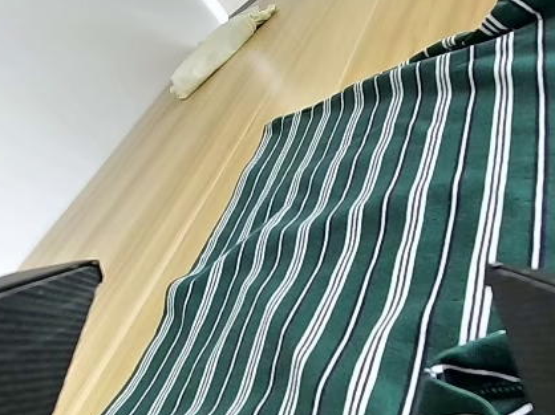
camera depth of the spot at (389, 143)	25 centimeters
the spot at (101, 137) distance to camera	78 centimeters
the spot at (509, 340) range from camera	8 centimeters
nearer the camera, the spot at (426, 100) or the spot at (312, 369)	The spot at (312, 369)
